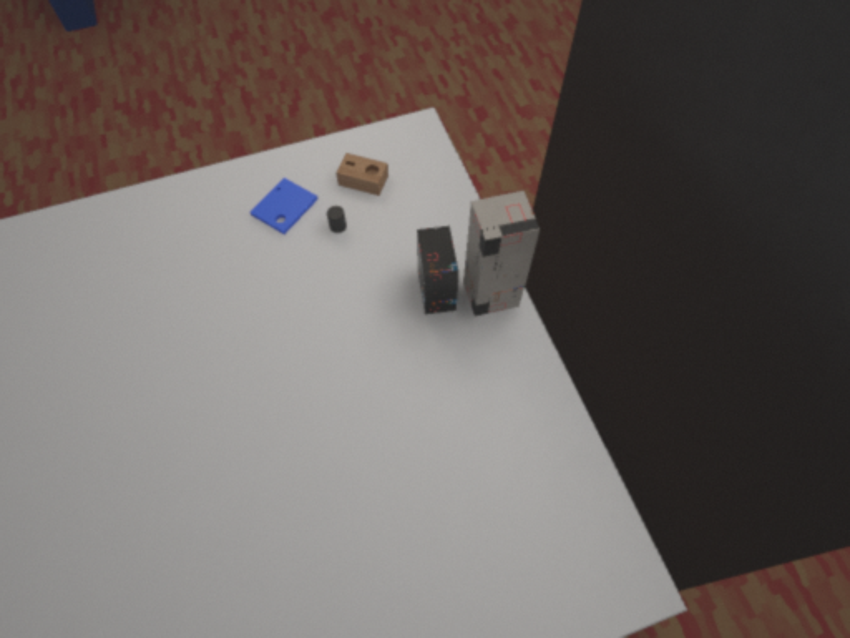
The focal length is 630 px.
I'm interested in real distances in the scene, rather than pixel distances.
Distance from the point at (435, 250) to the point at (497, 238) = 5 inches
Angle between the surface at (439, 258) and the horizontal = 0 deg
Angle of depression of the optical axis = 62 deg
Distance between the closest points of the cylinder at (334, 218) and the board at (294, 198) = 2 inches
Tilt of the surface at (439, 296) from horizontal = 90 deg
